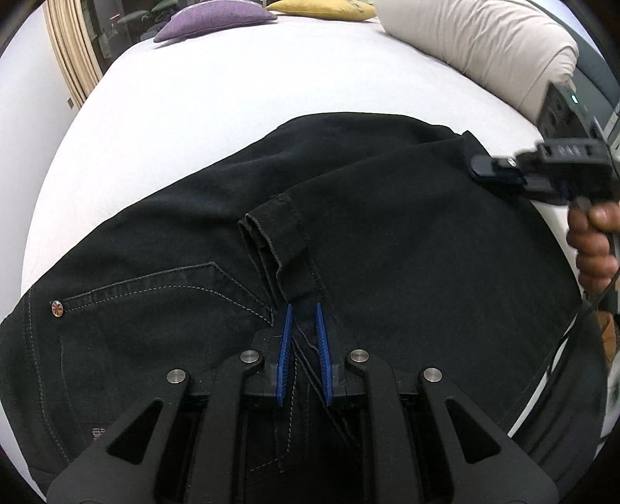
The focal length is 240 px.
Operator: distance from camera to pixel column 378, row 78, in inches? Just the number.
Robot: 10.2
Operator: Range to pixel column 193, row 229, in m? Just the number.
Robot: 0.122
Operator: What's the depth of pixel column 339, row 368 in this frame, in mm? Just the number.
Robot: 75
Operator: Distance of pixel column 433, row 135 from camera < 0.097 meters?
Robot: no
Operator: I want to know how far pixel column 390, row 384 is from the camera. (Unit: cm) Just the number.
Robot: 6.4
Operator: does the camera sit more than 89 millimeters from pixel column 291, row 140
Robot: yes
